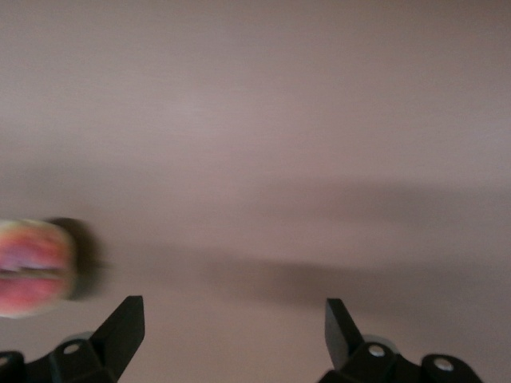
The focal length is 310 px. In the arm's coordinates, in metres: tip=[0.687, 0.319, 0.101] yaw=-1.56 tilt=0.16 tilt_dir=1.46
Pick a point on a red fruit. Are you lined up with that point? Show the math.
Red fruit: pixel (37, 273)
Spot straight below the gripper: (262, 251)
Error right in the image ≈ -0.173 m
Error up in the image ≈ -0.009 m
Image right, in the arm's axes = (cos(yaw), sin(yaw)) = (cos(-1.56), sin(-1.56)) = (0.011, -1.000)
Image up, in the arm's axes = (-sin(yaw), cos(yaw)) = (1.000, 0.011)
Move = error right × image right + error up × image up = -0.173 × (0.011, -1.000) + (-0.009) × (1.000, 0.011) = (-0.011, 0.173) m
Goal = tip + move = (0.687, 0.319) + (-0.011, 0.173) = (0.676, 0.492) m
Length of the move = √((-0.011)² + 0.173²) = 0.173 m
Lined up (within 0.02 m)? 0.173 ≥ 0.02, so no
